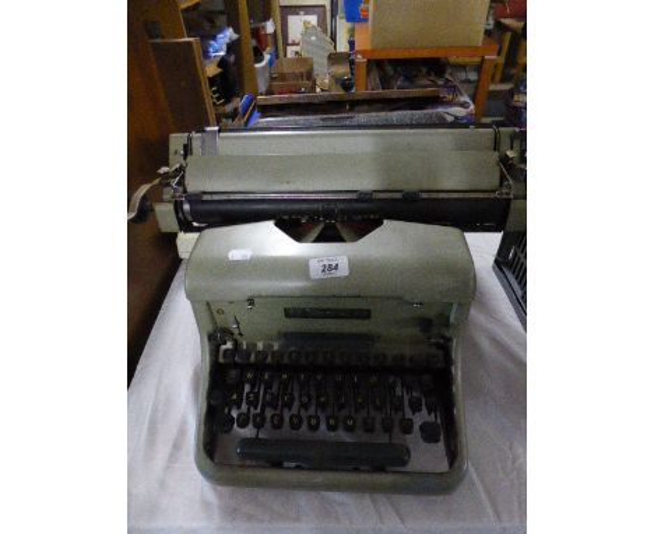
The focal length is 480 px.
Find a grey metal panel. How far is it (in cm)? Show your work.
Location: (345, 171)
Edge pixels: (186, 174), (496, 171)
Size in the image = sqrt((496 - 186)**2 + (174 - 171)**2) = 310 px
True size ~ 39.6 cm
Distance from the camera = focal length * true size / size in the image = 480 * 39.6 / 310 = 61.3 cm
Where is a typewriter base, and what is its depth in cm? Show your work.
Location: (333, 474)
Edge pixels: (196, 460), (464, 443)
Size in the image = sqrt((464 - 196)**2 + (460 - 443)**2) = 269 px
True size ~ 30.3 cm
Distance from the camera = focal length * true size / size in the image = 480 * 30.3 / 269 = 54.1 cm
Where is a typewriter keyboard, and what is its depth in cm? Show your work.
Location: (327, 411)
Edge pixels: (207, 408), (442, 414)
Size in the image = sqrt((442 - 207)**2 + (414 - 408)**2) = 235 px
True size ~ 28.8 cm
Distance from the camera = focal length * true size / size in the image = 480 * 28.8 / 235 = 58.8 cm
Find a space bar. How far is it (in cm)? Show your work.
Location: (323, 452)
Edge pixels: (236, 449), (410, 456)
Size in the image = sqrt((410 - 236)**2 + (456 - 449)**2) = 174 px
True size ~ 19.6 cm
Distance from the camera = focal length * true size / size in the image = 480 * 19.6 / 174 = 54.1 cm
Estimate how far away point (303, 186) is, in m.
0.607
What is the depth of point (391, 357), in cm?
60.4
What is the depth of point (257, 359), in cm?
59.9
